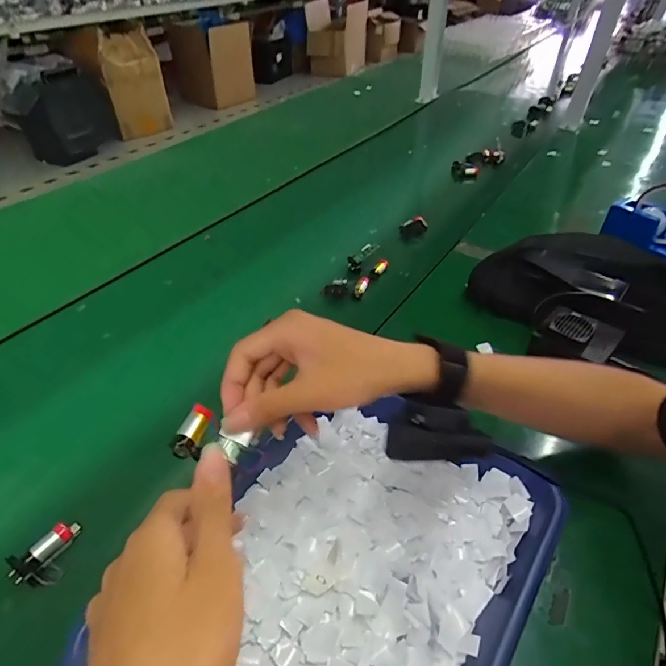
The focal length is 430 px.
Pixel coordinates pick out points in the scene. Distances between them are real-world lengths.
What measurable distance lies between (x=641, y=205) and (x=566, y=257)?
0.216 m

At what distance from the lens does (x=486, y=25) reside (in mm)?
1739

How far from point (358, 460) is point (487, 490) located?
11.8 centimetres

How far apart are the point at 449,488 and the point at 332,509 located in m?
0.107

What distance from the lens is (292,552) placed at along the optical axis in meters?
0.352

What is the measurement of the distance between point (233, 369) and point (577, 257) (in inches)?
18.65

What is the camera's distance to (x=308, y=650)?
0.984 ft

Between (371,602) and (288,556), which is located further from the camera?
(288,556)

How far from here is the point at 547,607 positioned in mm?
326

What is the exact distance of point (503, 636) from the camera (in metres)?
0.295

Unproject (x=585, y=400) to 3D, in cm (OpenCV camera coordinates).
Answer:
(19.9, 5.4, 34.0)

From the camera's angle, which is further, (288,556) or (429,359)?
(288,556)

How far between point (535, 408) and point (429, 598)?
6.47 inches

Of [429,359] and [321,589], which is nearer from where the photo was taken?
[429,359]

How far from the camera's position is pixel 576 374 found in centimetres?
34.6

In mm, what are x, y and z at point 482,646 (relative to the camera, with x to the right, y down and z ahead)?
(103, 215, 296)

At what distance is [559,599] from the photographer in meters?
0.330

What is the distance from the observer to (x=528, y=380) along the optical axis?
1.100 feet

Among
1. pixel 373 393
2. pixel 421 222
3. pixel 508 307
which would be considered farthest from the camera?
pixel 421 222

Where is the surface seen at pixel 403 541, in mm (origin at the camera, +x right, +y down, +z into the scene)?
(58, 171, 354)

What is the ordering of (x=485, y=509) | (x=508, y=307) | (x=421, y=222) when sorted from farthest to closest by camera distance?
(x=421, y=222)
(x=508, y=307)
(x=485, y=509)

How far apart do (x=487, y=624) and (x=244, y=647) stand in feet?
0.565

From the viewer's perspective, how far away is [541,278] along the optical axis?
544mm
